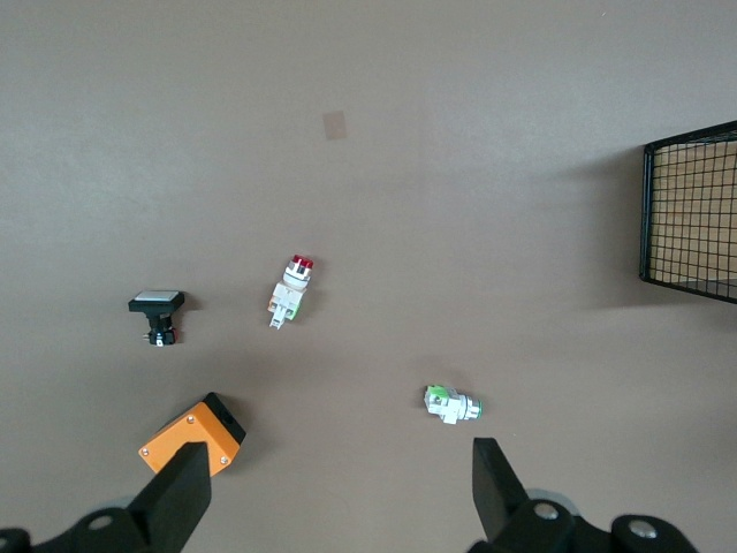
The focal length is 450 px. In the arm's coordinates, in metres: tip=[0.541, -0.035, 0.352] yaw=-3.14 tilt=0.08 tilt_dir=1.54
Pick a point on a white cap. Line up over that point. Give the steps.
White cap: at (156, 312)
Where the gripper would land: (364, 284)
Gap right in the image ≈ -0.231 m
Gap up in the image ≈ -0.023 m
Image right, in the arm's axes = (cos(yaw), sin(yaw)) = (cos(-3.14), sin(-3.14)) = (-1.000, -0.002)
Image up, in the arm's axes = (-sin(yaw), cos(yaw)) = (0.002, -1.000)
Move = gap right * image right + gap up * image up = -0.231 * (-1.000, -0.002) + (-0.023) * (0.002, -1.000) = (0.231, 0.023) m
Goal = tip + move = (0.541, -0.035) + (0.231, 0.023) = (0.772, -0.012) m
Distance to move = sqrt(0.231^2 + 0.023^2) = 0.232 m
Lined up already (within 0.02 m)? 0.232 >= 0.02, so no
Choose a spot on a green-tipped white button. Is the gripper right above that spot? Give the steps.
Green-tipped white button: at (451, 403)
Where the gripper would land: (364, 284)
Gap right in the image ≈ 0.098 m
Gap up in the image ≈ -0.135 m
Image right, in the arm's axes = (cos(yaw), sin(yaw)) = (cos(-3.14), sin(-3.14)) = (-1.000, -0.002)
Image up, in the arm's axes = (-sin(yaw), cos(yaw)) = (0.002, -1.000)
Move = gap right * image right + gap up * image up = 0.098 * (-1.000, -0.002) + (-0.135) * (0.002, -1.000) = (-0.098, 0.135) m
Goal = tip + move = (0.541, -0.035) + (-0.098, 0.135) = (0.443, 0.100) m
Distance to move = sqrt((-0.098)^2 + 0.135^2) = 0.167 m
Lined up (within 0.02 m)? 0.167 >= 0.02, so no
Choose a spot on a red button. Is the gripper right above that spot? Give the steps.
Red button: at (290, 289)
Where the gripper would land: (364, 284)
Gap right in the image ≈ -0.081 m
Gap up in the image ≈ 0.000 m
Image right, in the arm's axes = (cos(yaw), sin(yaw)) = (cos(-3.14), sin(-3.14)) = (-1.000, -0.002)
Image up, in the arm's axes = (-sin(yaw), cos(yaw)) = (0.002, -1.000)
Move = gap right * image right + gap up * image up = -0.081 * (-1.000, -0.002) + 0.000 * (0.002, -1.000) = (0.081, 0.000) m
Goal = tip + move = (0.541, -0.035) + (0.081, 0.000) = (0.622, -0.035) m
Distance to move = sqrt(0.081^2 + 0.000^2) = 0.081 m
Lined up (within 0.02 m)? 0.081 >= 0.02, so no
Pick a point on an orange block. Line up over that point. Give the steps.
Orange block: at (190, 432)
Where the gripper would land: (364, 284)
Gap right in the image ≈ -0.191 m
Gap up in the image ≈ -0.150 m
Image right, in the arm's axes = (cos(yaw), sin(yaw)) = (cos(-3.14), sin(-3.14)) = (-1.000, -0.002)
Image up, in the arm's axes = (-sin(yaw), cos(yaw)) = (0.002, -1.000)
Move = gap right * image right + gap up * image up = -0.191 * (-1.000, -0.002) + (-0.150) * (0.002, -1.000) = (0.191, 0.150) m
Goal = tip + move = (0.541, -0.035) + (0.191, 0.150) = (0.732, 0.115) m
Distance to move = sqrt(0.191^2 + 0.150^2) = 0.243 m
Lined up already (within 0.02 m)? 0.243 >= 0.02, so no
